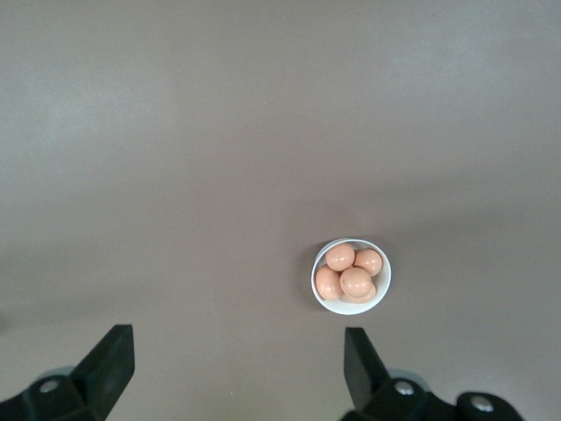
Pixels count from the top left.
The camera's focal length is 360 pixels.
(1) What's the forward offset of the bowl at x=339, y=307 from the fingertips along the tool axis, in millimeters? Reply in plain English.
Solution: Only counting the approach direction, the bowl at x=339, y=307 is forward of the fingertip plane by 356 millimeters.
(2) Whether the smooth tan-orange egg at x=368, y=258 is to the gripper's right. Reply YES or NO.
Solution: YES
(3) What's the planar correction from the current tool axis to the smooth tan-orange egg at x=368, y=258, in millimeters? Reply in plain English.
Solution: The alignment correction needed for the smooth tan-orange egg at x=368, y=258 in the tool frame is 163 millimeters to the right and 61 millimeters down.
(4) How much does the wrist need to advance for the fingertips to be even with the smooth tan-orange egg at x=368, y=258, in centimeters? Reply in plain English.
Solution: The fingertips would come level with the smooth tan-orange egg at x=368, y=258 after a forward move of 35.2 centimeters.
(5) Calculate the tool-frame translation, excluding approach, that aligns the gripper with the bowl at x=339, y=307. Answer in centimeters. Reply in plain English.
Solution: The sideways and vertical offset from the gripper's axis to the bowl at x=339, y=307 is 12.3 centimeters to the right and 13.6 centimeters down.
